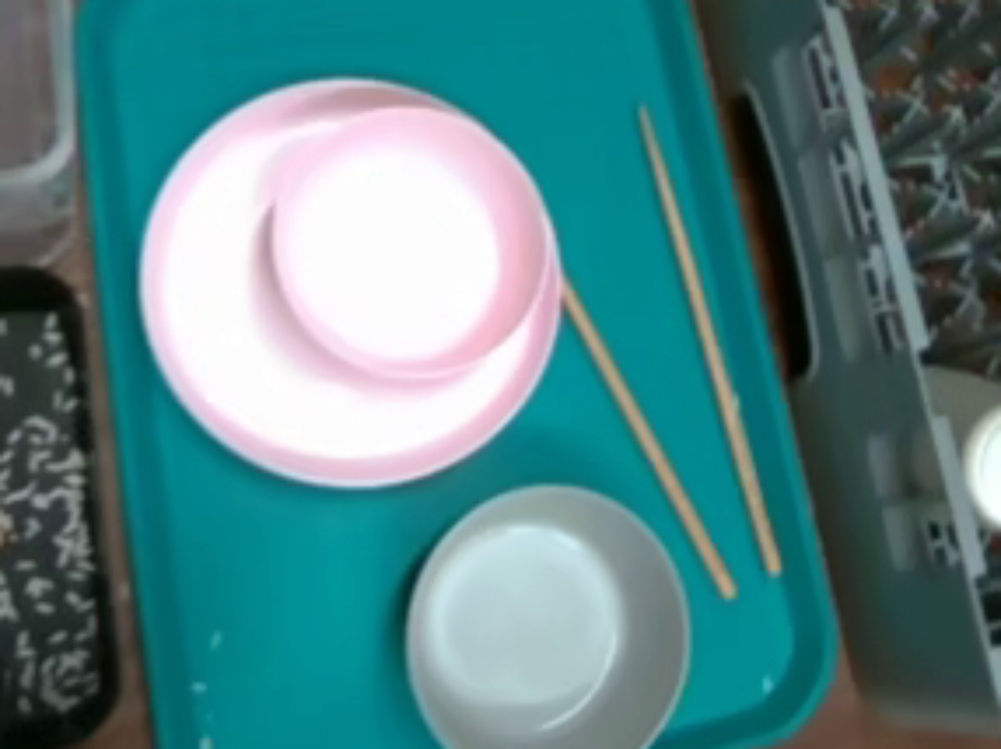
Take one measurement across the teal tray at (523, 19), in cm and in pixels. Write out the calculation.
Actual size: about 30.4 cm
Edges: (116, 426), (763, 324)
Size in pixels = sqrt((763 - 116)^2 + (426 - 324)^2) = 655 px
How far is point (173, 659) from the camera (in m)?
0.46
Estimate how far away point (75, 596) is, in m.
0.46
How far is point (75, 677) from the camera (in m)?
0.45
